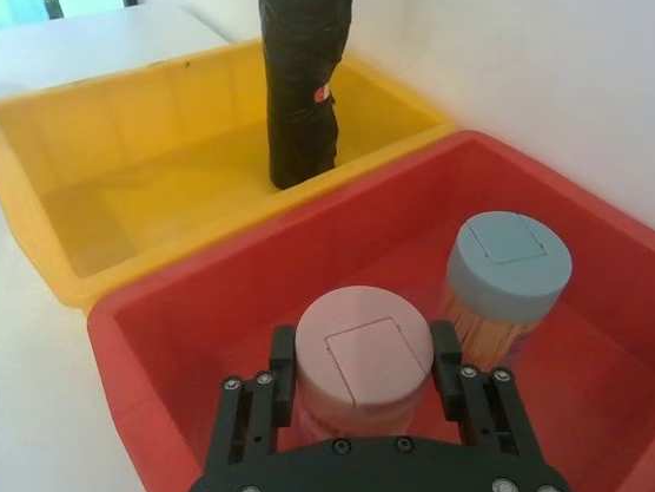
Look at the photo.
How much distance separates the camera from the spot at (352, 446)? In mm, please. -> I'd say 112 millimetres.
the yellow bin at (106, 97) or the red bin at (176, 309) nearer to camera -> The red bin is nearer the lens.
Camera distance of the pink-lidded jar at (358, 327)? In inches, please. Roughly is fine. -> Around 6 inches.
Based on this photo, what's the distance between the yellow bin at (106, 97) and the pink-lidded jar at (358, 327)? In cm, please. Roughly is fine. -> Approximately 27 centimetres.
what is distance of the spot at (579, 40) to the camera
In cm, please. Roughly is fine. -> 23 centimetres, roughly.
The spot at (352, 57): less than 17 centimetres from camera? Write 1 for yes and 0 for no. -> 0
